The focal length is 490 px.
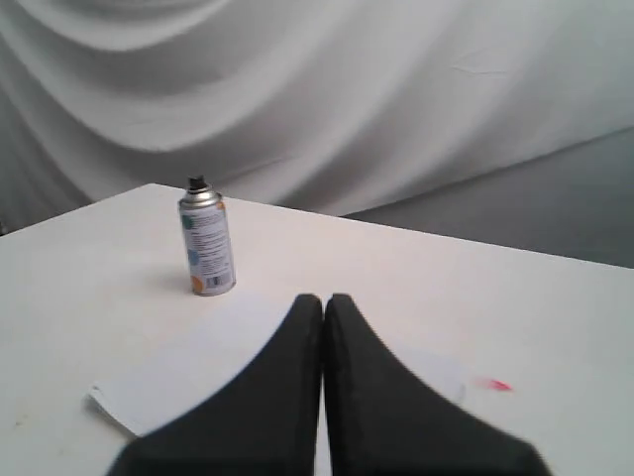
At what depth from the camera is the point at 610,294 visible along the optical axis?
1.885 ft

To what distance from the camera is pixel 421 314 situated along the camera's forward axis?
0.569 metres

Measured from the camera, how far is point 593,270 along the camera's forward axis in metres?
0.626

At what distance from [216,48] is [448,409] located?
119.3cm

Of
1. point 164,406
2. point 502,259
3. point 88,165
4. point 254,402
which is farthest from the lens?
point 88,165

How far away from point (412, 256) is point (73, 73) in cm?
123.2

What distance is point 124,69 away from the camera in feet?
4.355

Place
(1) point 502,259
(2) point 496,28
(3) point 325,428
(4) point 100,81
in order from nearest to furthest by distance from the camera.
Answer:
(3) point 325,428 < (1) point 502,259 < (2) point 496,28 < (4) point 100,81

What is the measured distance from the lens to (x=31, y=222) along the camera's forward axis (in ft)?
6.450

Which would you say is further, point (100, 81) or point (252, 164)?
point (100, 81)

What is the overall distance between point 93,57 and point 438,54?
97.3 centimetres

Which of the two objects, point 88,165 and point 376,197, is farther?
point 88,165

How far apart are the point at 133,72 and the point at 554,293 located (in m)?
1.166

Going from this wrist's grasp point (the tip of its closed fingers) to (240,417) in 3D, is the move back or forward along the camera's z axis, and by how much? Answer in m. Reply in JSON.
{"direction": "back", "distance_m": 0.056}

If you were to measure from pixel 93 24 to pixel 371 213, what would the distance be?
89.8 centimetres

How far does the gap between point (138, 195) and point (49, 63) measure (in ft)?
2.327

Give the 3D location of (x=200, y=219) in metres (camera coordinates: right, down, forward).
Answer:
(-0.145, 0.001, 0.615)

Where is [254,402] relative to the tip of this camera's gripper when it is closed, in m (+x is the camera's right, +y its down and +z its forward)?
(-0.010, -0.008, -0.051)

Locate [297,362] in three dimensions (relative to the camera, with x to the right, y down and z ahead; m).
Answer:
(-0.003, 0.024, 0.083)

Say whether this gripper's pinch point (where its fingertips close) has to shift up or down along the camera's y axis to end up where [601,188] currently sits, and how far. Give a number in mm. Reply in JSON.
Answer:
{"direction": "up", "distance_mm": 84}

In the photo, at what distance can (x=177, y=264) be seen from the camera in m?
0.755

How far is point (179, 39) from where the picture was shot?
3.903 ft

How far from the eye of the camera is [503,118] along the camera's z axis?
2.889 ft

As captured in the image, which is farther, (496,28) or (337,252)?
(496,28)

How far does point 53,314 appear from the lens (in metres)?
0.651

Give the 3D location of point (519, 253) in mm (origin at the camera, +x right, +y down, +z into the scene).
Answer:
(284, 49, 685)

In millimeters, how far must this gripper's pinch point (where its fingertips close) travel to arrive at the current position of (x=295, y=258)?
615
